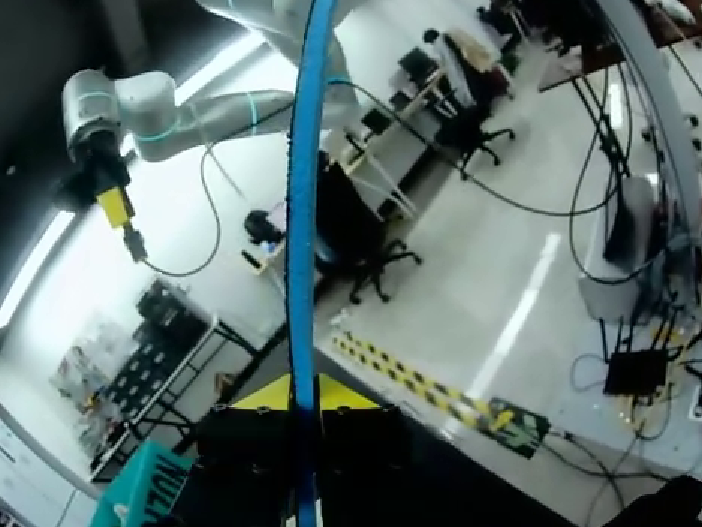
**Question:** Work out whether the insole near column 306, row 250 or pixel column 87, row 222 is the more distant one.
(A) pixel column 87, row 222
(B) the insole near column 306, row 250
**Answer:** (A)

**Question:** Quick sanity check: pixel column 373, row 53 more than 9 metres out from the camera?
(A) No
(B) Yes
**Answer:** (A)

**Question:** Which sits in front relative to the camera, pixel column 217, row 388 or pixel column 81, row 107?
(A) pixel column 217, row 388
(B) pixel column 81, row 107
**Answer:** (B)

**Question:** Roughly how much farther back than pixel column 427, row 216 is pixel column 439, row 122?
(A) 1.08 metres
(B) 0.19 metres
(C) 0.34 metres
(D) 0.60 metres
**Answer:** (A)

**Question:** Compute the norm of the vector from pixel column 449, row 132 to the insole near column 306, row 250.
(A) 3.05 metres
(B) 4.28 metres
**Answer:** (A)

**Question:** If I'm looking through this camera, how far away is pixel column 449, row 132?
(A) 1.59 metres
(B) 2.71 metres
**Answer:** (B)

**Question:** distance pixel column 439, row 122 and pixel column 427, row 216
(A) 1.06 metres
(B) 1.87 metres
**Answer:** (B)

